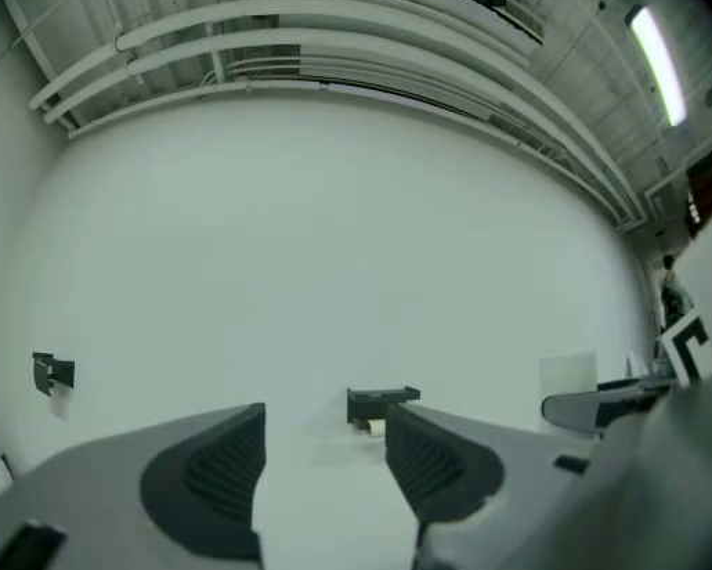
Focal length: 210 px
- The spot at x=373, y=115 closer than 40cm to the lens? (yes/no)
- no
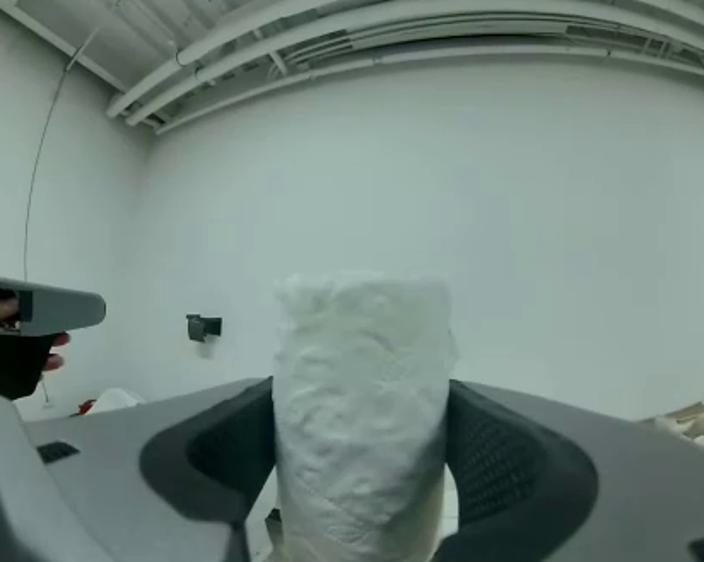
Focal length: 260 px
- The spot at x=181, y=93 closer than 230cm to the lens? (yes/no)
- yes
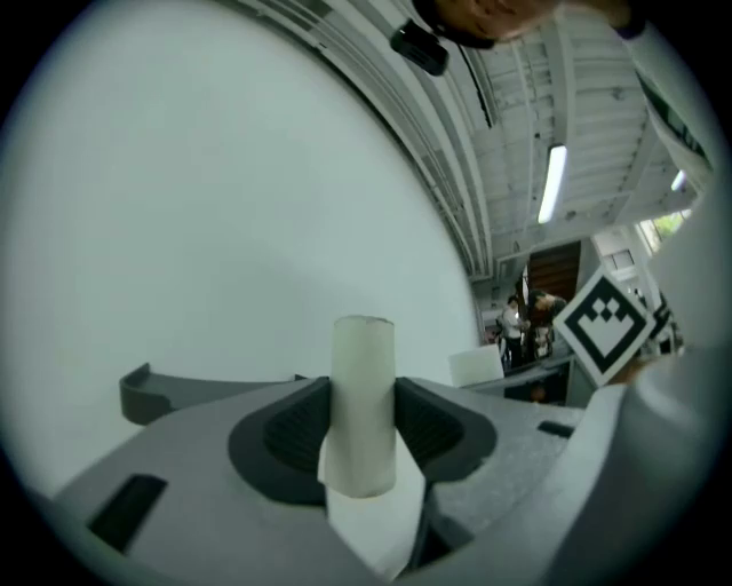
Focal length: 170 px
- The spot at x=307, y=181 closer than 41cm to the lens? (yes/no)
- yes
